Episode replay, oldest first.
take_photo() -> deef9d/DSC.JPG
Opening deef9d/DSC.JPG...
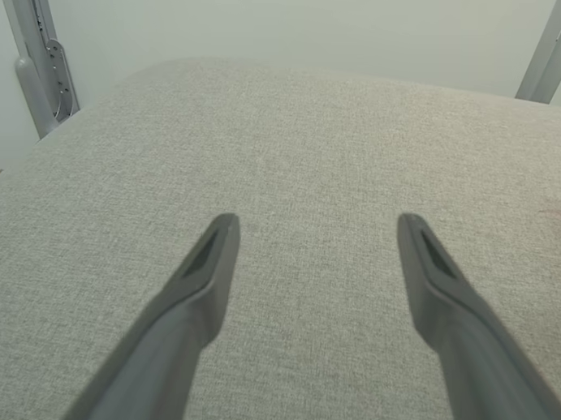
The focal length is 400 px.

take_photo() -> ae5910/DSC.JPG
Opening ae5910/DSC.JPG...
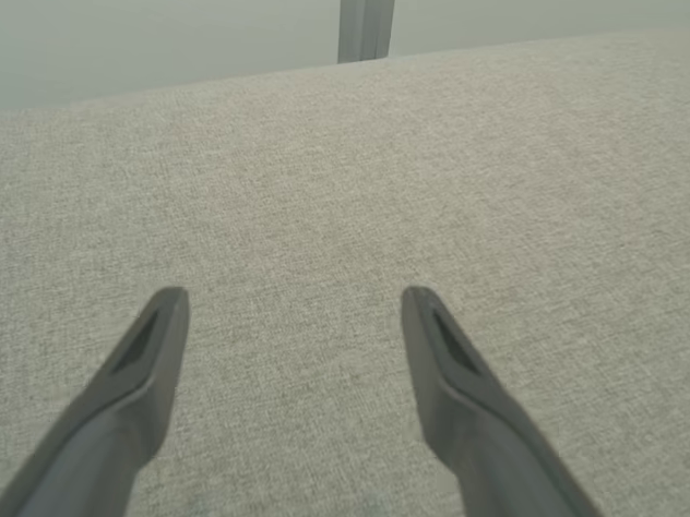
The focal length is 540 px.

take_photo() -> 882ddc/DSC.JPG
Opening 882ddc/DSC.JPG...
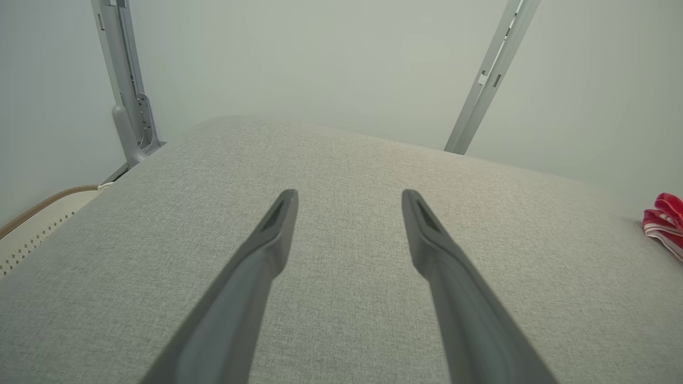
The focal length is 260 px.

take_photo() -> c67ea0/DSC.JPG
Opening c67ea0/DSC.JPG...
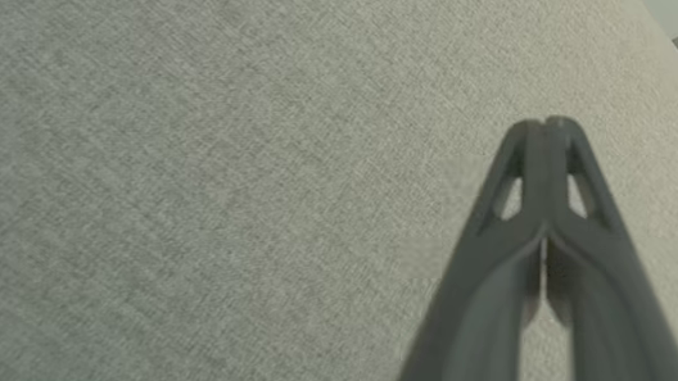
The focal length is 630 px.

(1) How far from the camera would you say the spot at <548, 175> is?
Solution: 8.1 cm.
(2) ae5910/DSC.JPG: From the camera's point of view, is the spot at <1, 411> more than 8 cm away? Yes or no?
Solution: Yes.
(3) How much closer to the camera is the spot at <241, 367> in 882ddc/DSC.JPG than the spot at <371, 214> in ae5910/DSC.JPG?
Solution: 17.1 cm.
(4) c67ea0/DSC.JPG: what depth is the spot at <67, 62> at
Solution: 18.7 cm.
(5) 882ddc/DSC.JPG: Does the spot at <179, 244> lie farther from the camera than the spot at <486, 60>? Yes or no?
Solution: No.
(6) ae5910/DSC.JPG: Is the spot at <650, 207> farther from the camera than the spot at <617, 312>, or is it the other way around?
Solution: The spot at <650, 207>.
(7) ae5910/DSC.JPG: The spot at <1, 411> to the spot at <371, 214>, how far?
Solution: 15.7 cm.
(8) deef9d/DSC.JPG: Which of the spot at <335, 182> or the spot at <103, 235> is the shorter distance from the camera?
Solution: The spot at <103, 235>.
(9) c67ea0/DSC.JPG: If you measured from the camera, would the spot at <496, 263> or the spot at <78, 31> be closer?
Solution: The spot at <496, 263>.
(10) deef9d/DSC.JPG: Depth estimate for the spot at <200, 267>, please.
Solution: 8.7 cm.
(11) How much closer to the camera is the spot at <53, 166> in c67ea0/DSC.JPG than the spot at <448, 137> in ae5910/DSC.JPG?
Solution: 10.6 cm.
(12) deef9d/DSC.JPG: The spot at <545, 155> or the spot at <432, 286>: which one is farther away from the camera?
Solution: The spot at <545, 155>.
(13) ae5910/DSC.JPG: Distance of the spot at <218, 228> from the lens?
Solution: 21.8 cm.
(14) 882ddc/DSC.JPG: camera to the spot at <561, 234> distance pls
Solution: 34.3 cm.
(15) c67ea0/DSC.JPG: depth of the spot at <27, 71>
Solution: 18.2 cm.
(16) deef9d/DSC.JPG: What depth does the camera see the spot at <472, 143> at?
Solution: 35.0 cm.
